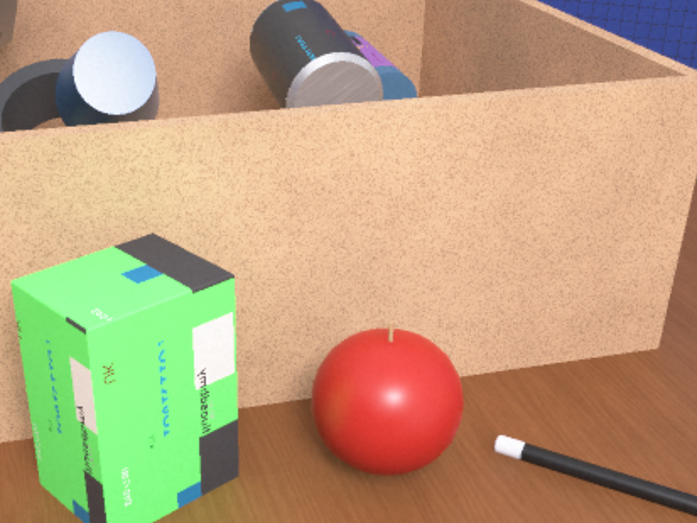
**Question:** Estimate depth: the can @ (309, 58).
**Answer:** 672mm

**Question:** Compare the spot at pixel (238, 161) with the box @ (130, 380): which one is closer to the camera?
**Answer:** the box @ (130, 380)

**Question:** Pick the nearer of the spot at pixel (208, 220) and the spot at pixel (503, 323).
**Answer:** the spot at pixel (208, 220)

